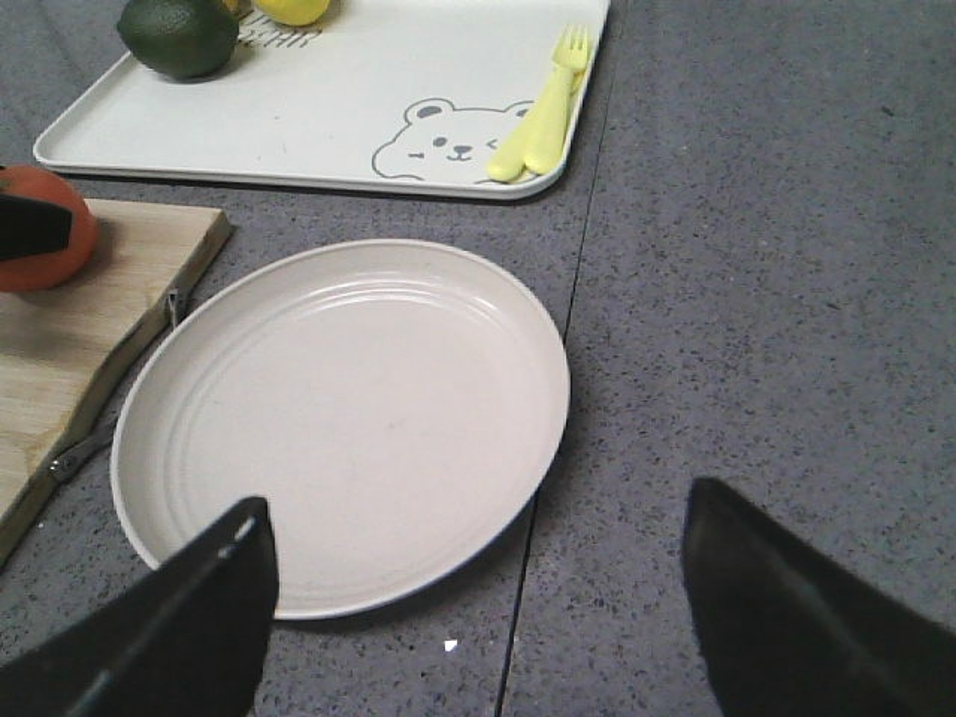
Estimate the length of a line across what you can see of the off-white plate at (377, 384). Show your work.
Real size ≈ 19.2 cm
Edges: (127, 535), (552, 323)
Apparent size = sqrt((552 - 127)^2 + (535 - 323)^2) = 475 px
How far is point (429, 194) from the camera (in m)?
0.451
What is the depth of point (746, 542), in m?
0.092
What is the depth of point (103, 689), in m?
0.066
